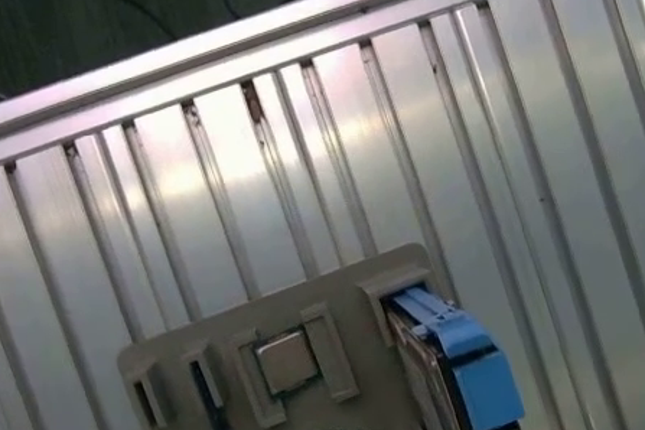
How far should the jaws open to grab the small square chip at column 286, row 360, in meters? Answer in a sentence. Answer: To grasp the small square chip at column 286, row 360, the gripper must open about 0.03 meters.
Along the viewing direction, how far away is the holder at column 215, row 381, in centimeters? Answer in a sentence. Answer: Seen from the camera, the holder at column 215, row 381 lies at a depth of 34 centimeters.
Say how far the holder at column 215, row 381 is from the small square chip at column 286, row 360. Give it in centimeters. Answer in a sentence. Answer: From the holder at column 215, row 381 to the small square chip at column 286, row 360 it is 4 centimeters.
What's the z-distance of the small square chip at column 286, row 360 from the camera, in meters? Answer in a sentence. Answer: Seen from the camera, the small square chip at column 286, row 360 lies at a depth of 0.35 meters.
